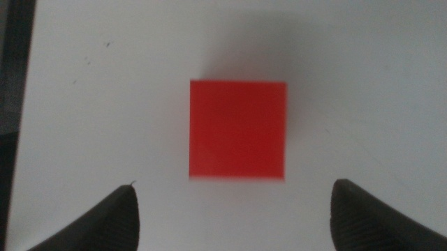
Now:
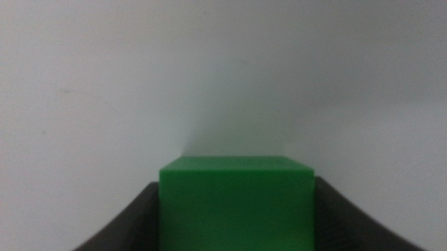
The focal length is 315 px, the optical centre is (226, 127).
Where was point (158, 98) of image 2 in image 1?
out of view
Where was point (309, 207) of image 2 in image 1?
on the gripper
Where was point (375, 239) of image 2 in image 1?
on the gripper
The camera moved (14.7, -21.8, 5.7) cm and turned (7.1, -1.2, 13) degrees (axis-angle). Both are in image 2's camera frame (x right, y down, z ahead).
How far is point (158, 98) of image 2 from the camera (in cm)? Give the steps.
In image 1: out of view, so can't triangulate
Depth by eye ≈ 16.1 cm
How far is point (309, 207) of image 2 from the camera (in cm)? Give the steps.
In image 1: it moves with the camera, so can't triangulate
Depth by eye ≈ 10.8 cm
